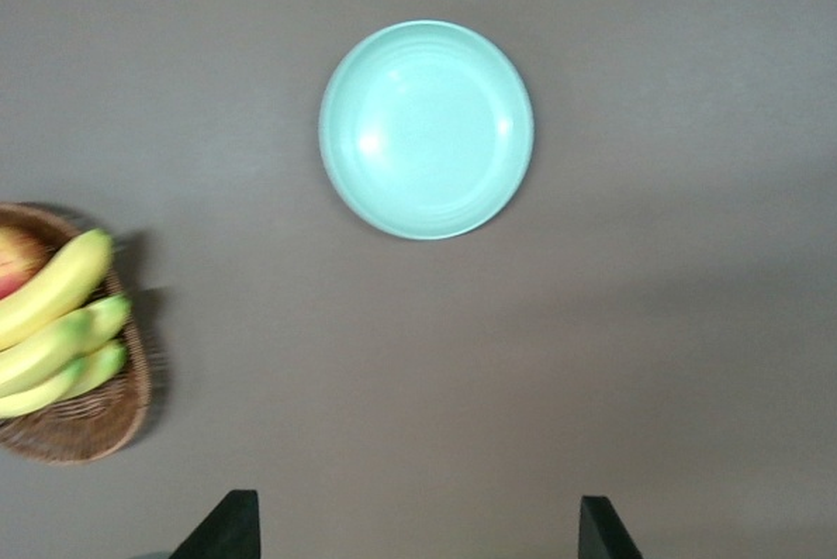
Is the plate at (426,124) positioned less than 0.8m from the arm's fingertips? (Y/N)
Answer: Y.
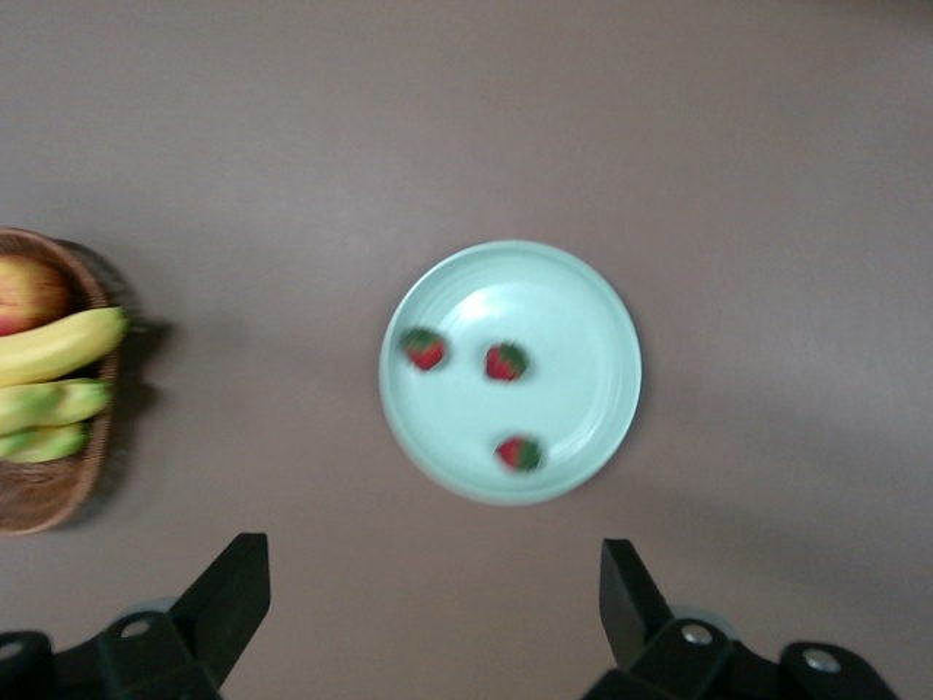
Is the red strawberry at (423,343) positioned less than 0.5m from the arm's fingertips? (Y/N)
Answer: Y.
